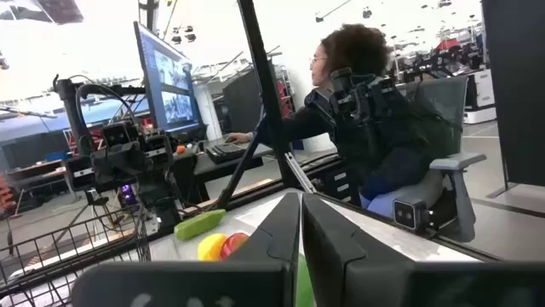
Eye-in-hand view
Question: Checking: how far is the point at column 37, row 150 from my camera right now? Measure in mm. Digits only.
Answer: 3652

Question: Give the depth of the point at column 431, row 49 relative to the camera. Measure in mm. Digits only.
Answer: 3815

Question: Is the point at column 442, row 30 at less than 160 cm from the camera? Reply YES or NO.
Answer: NO

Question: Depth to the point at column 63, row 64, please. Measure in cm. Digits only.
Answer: 375.3

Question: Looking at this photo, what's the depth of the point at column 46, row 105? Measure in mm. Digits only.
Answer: 3704

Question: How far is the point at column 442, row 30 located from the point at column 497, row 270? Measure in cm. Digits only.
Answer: 467.6

